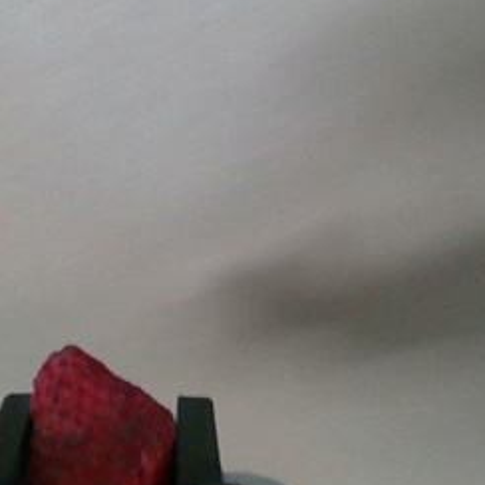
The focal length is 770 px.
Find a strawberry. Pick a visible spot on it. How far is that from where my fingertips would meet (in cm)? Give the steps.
Where the fingertips would meet: at (111, 442), depth ≈ 16.4 cm
Strawberry: at (102, 446), depth ≈ 13.2 cm
Ahead = object depth - fingertip depth = 13.2 - 16.4 = -3.2 cm
Right of the fingertips ≈ 0.1 cm
Down from the fingertips ≈ -1.1 cm
Total distance = sqrt(ahead^2 + right^2 + down^2) = sqrt((-3.2)^2 + 0.1^2 + (-1.1)^2) = 3.4 cm
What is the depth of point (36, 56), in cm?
23.1
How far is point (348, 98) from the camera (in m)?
0.21
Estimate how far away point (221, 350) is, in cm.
23.5
